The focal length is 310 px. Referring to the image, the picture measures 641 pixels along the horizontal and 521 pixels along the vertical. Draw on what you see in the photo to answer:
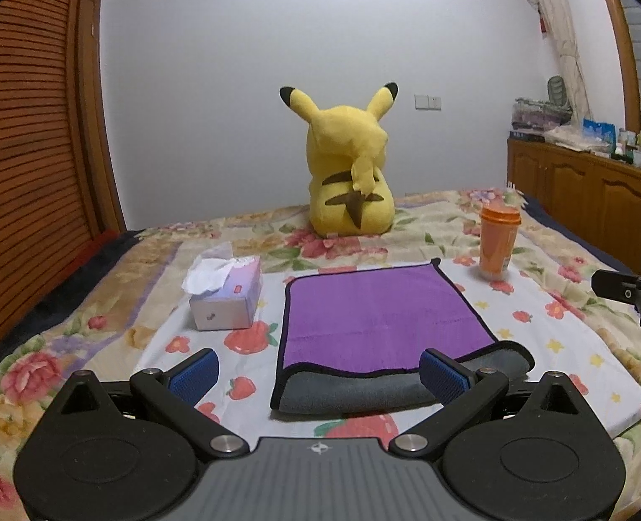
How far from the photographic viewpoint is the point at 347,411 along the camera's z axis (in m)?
0.29

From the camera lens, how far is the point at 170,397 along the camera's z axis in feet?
0.25

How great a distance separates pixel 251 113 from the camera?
5.299 ft

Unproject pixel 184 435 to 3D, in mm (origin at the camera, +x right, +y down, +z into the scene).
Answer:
(-32, 40, 60)

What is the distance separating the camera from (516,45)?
4.748ft

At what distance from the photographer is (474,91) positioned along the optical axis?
1.61 m

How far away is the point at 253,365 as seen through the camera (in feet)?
1.25

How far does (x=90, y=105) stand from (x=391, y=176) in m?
1.92

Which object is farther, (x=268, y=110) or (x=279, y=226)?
(x=268, y=110)

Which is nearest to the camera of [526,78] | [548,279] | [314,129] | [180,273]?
[548,279]

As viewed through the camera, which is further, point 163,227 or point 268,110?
point 268,110

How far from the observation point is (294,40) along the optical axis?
145.7 cm

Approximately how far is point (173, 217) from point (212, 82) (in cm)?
87.0

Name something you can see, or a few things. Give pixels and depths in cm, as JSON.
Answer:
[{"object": "floral bedspread", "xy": [109, 324], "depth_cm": 48.5}]

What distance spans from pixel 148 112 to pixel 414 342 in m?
1.92

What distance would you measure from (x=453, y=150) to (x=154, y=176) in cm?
188.6

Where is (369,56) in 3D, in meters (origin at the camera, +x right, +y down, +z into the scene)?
(0.283, -1.200, 1.526)

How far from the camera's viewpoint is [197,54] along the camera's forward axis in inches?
56.05
